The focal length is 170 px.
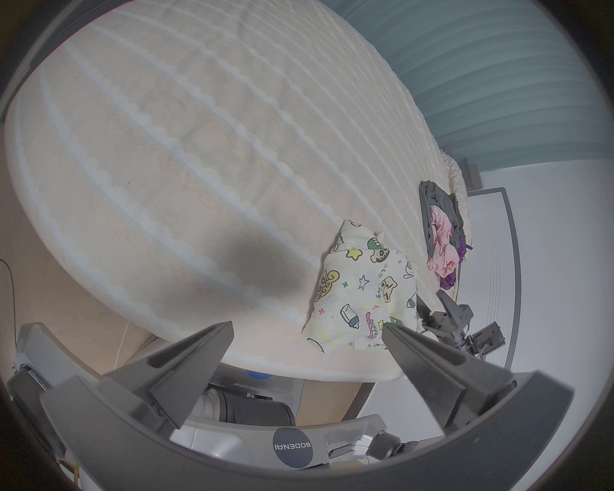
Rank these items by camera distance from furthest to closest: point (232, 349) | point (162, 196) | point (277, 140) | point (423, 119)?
point (423, 119) > point (277, 140) > point (232, 349) > point (162, 196)

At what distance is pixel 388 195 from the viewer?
0.36 metres

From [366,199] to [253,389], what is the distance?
1.744 feet

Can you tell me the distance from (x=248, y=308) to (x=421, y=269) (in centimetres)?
53.1

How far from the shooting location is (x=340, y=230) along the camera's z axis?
26.0 centimetres

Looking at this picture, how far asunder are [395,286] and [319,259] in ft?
0.50

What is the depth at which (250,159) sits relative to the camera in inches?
7.22

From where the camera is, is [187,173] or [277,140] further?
[277,140]

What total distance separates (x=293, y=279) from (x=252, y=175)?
13.7cm

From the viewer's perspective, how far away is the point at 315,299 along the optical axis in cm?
22.7

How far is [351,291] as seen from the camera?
202mm

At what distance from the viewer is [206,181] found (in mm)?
155

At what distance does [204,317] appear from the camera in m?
0.15

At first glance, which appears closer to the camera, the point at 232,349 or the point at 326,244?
the point at 232,349

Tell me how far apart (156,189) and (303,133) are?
0.21m

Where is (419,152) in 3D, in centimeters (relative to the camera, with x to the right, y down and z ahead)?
(47.3, -39.1, 55.3)

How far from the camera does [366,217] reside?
301 mm

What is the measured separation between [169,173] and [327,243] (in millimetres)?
219

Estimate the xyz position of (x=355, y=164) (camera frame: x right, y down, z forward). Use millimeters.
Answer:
(96, -158, 294)

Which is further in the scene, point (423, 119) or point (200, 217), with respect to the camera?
point (423, 119)

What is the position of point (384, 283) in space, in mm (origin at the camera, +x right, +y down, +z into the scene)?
(130, 63, 257)

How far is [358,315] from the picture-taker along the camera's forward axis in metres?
0.20

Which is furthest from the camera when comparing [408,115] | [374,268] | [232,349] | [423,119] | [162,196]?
[423,119]
